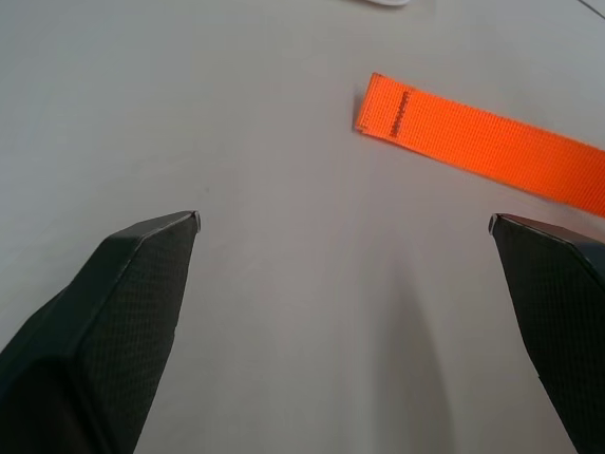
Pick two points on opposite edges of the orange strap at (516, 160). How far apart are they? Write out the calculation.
Real size ≈ 2.4 cm
Opposite edges: (508, 185), (529, 126)
Apparent size = √((529 − 508)² + (185 − 126)²) = 63 px
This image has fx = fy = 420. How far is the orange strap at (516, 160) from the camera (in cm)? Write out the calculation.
Depth = focal length × real size ÷ apparent size = 420 × 2.4 ÷ 63 = 16.0 cm
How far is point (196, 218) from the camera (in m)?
0.097
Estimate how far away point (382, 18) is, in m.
0.213
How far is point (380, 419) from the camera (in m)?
0.106
